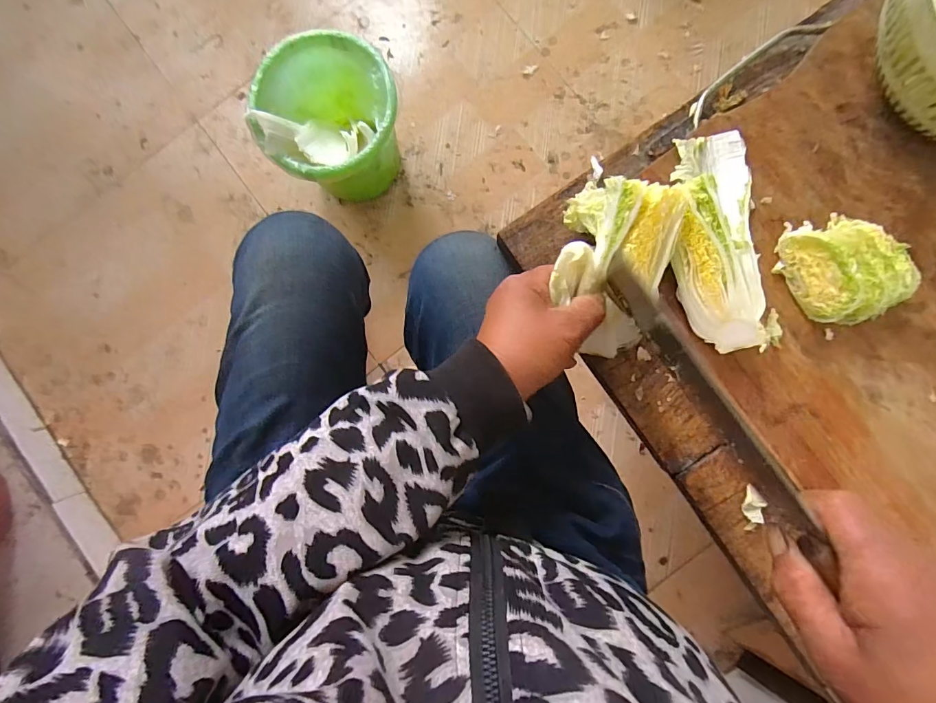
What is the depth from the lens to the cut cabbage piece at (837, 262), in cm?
31.4
